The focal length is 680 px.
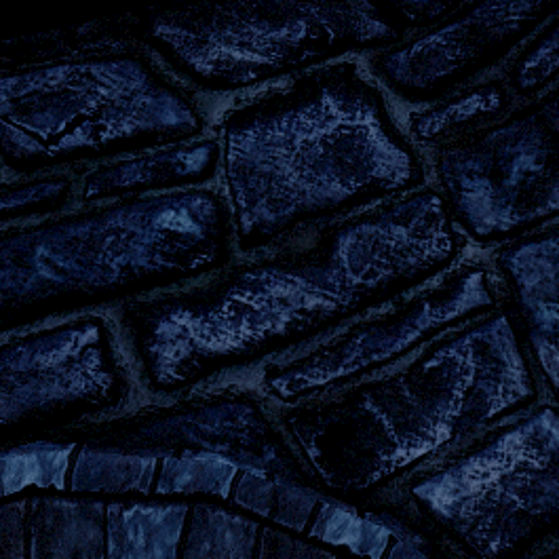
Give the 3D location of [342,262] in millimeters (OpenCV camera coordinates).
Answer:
(224, -79, 2539)

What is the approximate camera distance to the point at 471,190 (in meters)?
2.81

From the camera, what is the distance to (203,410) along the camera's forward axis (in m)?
2.22

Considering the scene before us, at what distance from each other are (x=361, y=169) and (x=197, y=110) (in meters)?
0.70

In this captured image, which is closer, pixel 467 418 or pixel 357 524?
pixel 357 524

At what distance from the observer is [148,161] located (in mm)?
2467

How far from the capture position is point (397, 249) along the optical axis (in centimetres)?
262

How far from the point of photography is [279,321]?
2.39 metres

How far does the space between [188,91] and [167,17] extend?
0.39 metres

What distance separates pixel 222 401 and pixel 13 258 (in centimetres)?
84

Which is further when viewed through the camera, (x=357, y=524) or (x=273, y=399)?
(x=273, y=399)

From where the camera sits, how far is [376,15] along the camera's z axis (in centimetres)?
304

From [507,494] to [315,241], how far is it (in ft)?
3.39

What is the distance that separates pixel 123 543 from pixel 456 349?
1307 millimetres

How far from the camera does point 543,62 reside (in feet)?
9.30

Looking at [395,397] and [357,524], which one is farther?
[395,397]

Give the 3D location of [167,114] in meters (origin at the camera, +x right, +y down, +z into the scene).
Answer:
(-0.44, -0.65, 2.56)

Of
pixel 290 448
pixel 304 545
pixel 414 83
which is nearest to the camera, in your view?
pixel 304 545

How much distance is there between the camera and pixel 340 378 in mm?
2382

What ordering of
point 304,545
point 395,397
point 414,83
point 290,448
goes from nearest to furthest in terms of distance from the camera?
point 304,545 → point 290,448 → point 395,397 → point 414,83

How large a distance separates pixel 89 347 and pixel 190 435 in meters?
0.43

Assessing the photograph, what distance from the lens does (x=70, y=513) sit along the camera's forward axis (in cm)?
192

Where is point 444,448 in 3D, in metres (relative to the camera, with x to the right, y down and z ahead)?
(0.53, 0.53, 2.40)
